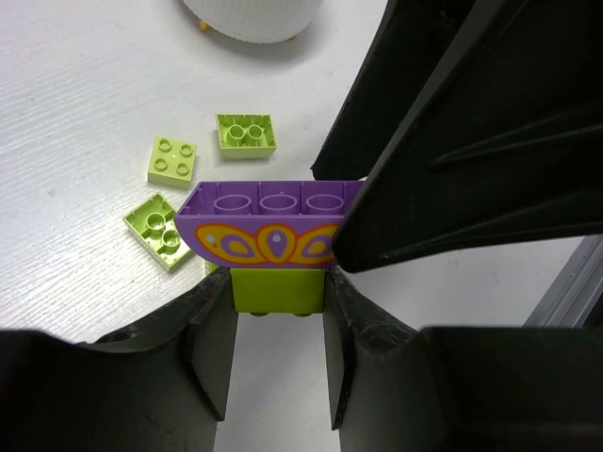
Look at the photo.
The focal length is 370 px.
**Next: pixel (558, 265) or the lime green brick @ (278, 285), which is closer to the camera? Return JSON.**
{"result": "lime green brick @ (278, 285)"}

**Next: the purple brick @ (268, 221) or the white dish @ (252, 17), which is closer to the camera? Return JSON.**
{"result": "purple brick"}

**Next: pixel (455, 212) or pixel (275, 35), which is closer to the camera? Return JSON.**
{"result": "pixel (455, 212)"}

